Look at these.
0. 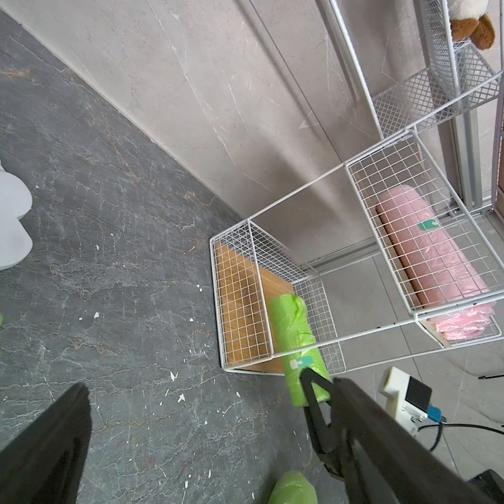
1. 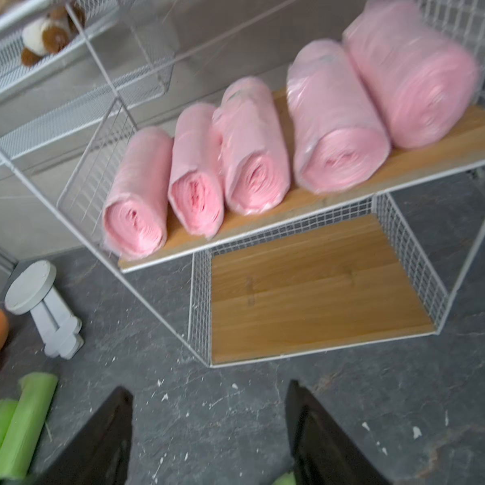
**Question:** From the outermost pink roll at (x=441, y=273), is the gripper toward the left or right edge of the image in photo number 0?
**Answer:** left

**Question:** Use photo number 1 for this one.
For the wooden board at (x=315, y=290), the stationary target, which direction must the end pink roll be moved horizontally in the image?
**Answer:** right

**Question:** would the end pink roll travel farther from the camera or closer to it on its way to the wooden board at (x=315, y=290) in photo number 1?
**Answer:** farther

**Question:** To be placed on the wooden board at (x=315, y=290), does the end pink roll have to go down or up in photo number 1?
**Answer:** down

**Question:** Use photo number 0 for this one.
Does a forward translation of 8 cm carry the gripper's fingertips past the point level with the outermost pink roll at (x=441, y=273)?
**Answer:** no

